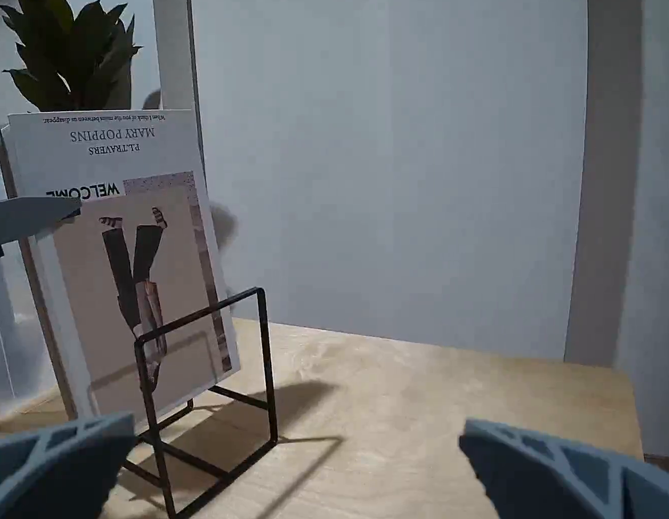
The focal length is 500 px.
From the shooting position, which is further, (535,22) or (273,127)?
(273,127)

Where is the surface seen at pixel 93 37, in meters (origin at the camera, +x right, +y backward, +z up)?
(-0.733, -1.421, 0.691)

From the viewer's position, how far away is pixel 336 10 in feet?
5.04

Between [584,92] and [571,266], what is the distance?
0.43m

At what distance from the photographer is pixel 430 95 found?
1321 mm

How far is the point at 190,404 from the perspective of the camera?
46.8 cm

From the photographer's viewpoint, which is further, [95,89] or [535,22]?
[95,89]

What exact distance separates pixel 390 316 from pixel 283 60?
942 millimetres

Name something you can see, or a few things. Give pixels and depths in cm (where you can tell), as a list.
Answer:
- wire rack [217, 413]
- white book [141, 289]: 36.1 cm

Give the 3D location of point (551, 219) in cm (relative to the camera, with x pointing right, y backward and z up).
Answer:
(56.0, -127.4, 10.6)

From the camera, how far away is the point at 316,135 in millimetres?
1664

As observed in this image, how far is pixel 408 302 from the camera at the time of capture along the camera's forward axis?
4.861 feet

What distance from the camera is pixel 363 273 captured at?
1717 mm

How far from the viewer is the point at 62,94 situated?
146.8 cm

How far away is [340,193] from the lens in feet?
5.51

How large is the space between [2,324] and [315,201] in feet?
4.41

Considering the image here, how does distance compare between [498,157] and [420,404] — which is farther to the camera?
[498,157]

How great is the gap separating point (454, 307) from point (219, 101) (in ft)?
3.63
